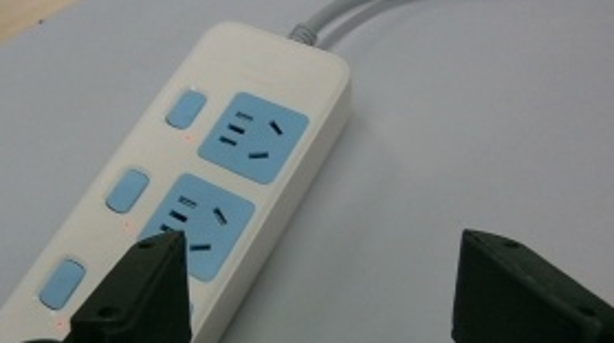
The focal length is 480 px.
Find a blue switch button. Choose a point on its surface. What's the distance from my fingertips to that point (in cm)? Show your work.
Where the fingertips would meet: pixel (324, 262), depth ~ 11.4 cm
Blue switch button: pixel (64, 280), depth ~ 17.3 cm
Forward = object depth - fingertip depth = 17.3 - 11.4 = 5.9 cm
Right of the fingertips ~ -8.9 cm
Down from the fingertips ~ 1.0 cm
Distance = sqrt(forward**2 + right**2 + down**2) = sqrt(5.9**2 + (-8.9)**2 + 1.0**2) = 10.7 cm
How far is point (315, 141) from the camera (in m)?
0.19
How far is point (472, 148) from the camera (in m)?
0.21
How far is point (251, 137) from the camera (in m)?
0.19
